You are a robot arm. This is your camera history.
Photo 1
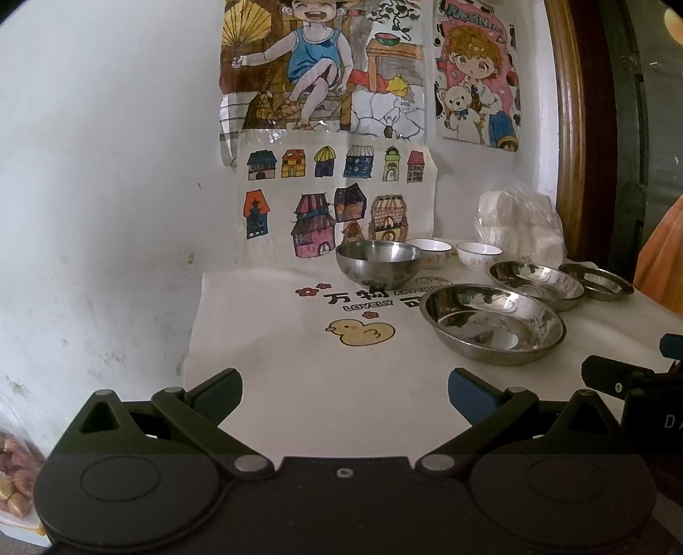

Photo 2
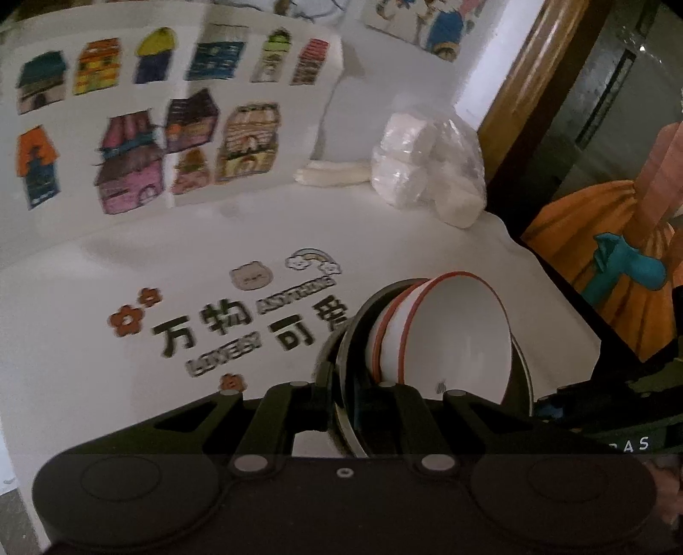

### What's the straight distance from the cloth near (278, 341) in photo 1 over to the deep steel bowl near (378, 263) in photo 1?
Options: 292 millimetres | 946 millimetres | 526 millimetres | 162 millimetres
162 millimetres

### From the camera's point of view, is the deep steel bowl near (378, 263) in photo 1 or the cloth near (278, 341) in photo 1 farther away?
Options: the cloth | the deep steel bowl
the deep steel bowl

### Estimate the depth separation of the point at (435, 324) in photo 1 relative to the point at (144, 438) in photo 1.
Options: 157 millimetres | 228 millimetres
228 millimetres

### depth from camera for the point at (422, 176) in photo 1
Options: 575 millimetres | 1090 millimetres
575 millimetres

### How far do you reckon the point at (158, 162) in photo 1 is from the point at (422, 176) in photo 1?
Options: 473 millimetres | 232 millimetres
473 millimetres

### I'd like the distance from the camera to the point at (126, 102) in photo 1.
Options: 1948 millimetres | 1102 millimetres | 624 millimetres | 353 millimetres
353 millimetres

